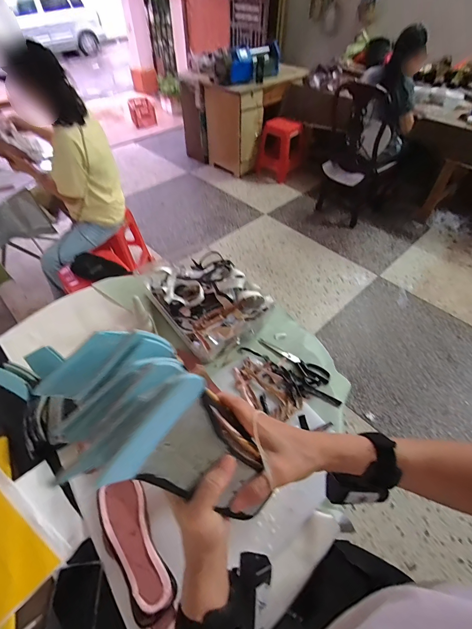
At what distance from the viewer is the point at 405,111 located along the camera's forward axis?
1825 mm

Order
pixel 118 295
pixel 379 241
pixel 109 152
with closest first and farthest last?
pixel 118 295
pixel 109 152
pixel 379 241

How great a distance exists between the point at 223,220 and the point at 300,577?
2237 millimetres

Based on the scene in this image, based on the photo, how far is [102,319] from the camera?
887 millimetres

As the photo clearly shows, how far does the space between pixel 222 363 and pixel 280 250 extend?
1492 mm

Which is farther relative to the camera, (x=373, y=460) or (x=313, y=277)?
(x=313, y=277)

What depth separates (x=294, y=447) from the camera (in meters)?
0.31

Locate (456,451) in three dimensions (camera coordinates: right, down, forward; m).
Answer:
(0.235, 0.146, 0.319)

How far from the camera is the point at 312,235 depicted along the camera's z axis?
2.39 metres

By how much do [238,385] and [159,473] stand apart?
52.4cm

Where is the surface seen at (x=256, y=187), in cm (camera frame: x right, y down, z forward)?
(18.7, -114.3, 268.6)

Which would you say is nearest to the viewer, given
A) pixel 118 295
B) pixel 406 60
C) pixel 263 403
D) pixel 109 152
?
pixel 263 403

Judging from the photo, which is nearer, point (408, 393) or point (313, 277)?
point (408, 393)

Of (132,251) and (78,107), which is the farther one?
(132,251)

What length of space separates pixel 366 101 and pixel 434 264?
1.15m

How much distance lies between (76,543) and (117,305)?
58.6 centimetres

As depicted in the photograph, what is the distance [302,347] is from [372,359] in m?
0.95

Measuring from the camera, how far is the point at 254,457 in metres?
0.30

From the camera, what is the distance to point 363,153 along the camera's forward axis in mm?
2029

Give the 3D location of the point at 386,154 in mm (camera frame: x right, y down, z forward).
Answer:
(1063, -1129, 2109)

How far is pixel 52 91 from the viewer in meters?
1.16

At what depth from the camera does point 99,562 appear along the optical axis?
0.53 meters

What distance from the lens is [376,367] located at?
5.252ft
